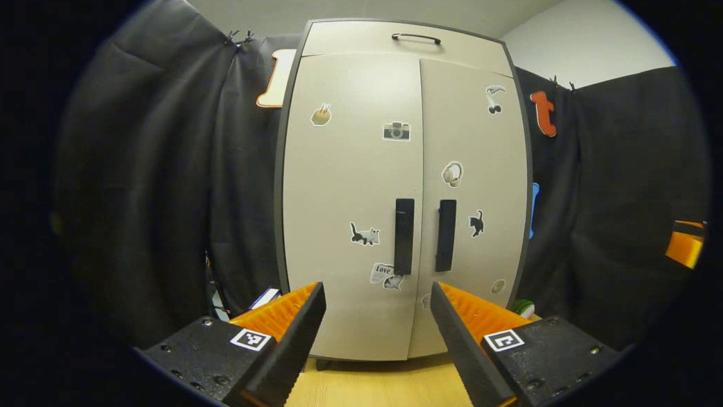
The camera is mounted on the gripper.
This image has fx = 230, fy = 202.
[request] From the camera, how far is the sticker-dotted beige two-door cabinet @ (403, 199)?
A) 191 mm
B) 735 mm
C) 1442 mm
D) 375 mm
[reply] D) 375 mm
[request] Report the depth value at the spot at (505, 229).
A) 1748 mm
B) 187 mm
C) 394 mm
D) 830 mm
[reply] C) 394 mm
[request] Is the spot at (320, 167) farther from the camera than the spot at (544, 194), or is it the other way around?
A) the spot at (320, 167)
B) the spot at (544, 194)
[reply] B) the spot at (544, 194)
